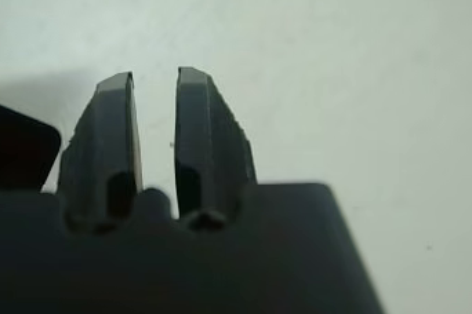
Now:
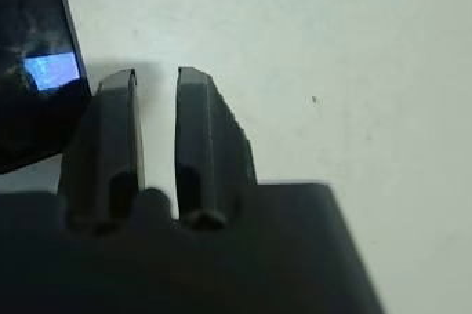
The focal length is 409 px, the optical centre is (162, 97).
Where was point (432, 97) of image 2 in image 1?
[296, 96]
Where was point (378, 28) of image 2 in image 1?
[219, 58]
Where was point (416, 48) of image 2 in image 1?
[265, 61]
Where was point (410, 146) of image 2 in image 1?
[286, 149]
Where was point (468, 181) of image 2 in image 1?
[357, 154]
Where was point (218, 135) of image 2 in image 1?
on the gripper
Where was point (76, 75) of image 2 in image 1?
moved
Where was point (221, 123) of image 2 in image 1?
on the gripper
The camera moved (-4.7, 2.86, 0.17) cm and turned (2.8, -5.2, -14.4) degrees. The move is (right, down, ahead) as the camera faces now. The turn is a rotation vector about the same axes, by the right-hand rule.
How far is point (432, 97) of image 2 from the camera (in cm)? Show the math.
In image 1: (296, 96)
Lens distortion: small
Without the rotation = (296, 96) rotated by (-2.8, 5.2, 14.4) degrees = (332, 156)
Parallax in x = 332 − 432 = -100 px
Pixels from centre = 332 − 162 = 170 px
Depth = (focal length × move right − pixels from centre × move ahead) / parallax = (409 × (-4.7) − 170 × 0.17) / (-100) = (-1922.3 − 28.9) / (-100) = -1951.2 / (-100) = 19.5 cm
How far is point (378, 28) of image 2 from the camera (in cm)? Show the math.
In image 1: (219, 58)
Lens distortion: small
Without the rotation = (219, 58) rotated by (-2.8, 5.2, 14.4) degrees = (262, 98)
Parallax in x = 262 − 378 = -116 px
Pixels from centre = 262 − 162 = 100 px
Depth = (focal length × move right − pixels from centre × move ahead) / parallax = (409 × (-4.7) − 100 × 0.17) / (-116) = (-1922.3 − 17) / (-116) = -1939.3 / (-116) = 16.7 cm
